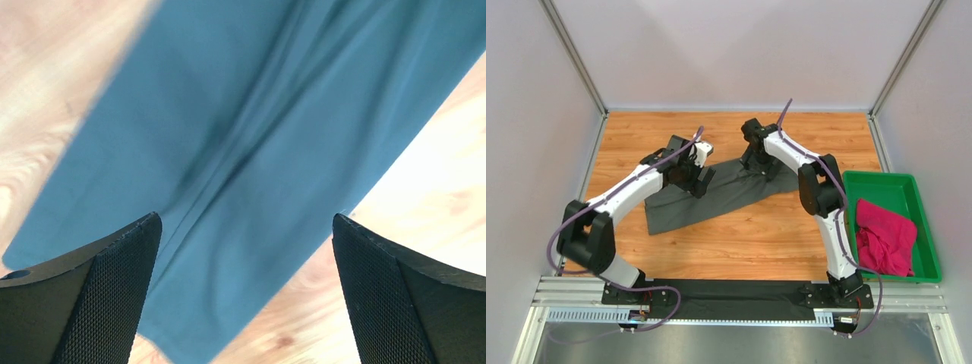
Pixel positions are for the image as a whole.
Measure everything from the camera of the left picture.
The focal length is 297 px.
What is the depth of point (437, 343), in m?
0.067
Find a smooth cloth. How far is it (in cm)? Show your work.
Pixel: (250, 114)
Edge pixels: (135, 44), (343, 212)
Size in the image = sqrt((343 - 135)**2 + (212 - 44)**2) = 267 px
True size ~ 20.7 cm
Distance from the camera = focal length * true size / size in the image = 297 * 20.7 / 267 = 23.0 cm
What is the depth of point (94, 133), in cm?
23.0
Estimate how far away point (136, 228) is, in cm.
12.1
